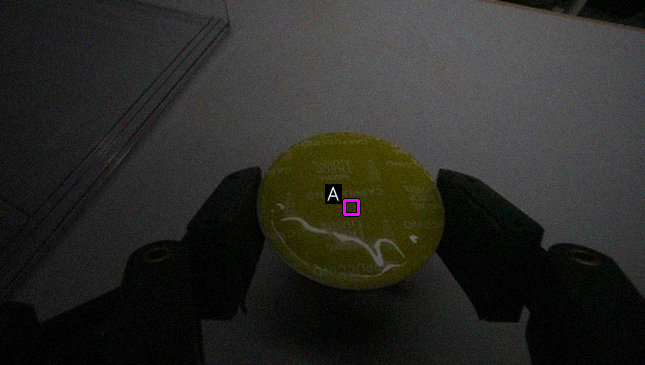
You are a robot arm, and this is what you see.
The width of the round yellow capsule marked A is 4.8 centimeters.
